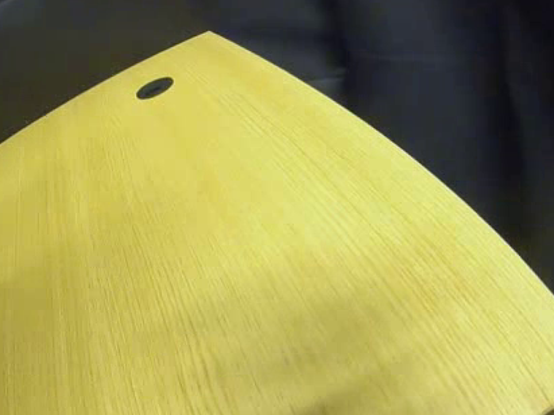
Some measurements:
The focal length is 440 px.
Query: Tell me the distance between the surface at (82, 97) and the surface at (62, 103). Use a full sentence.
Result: The 3D distance between the surface at (82, 97) and the surface at (62, 103) comes to 4.2 cm.
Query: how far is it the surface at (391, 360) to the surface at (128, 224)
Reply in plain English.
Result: Straight-line distance, the surface at (391, 360) to the surface at (128, 224): 24.7 cm.
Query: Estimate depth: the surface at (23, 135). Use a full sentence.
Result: The range from the camera to the surface at (23, 135) is 57.2 cm.
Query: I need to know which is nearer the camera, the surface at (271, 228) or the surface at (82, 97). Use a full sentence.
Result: The nearer to the camera, of the surface at (271, 228) and the surface at (82, 97), is the surface at (271, 228).
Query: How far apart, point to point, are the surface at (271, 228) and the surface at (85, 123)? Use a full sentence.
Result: Between the surface at (271, 228) and the surface at (85, 123), the distance is 35.6 cm.
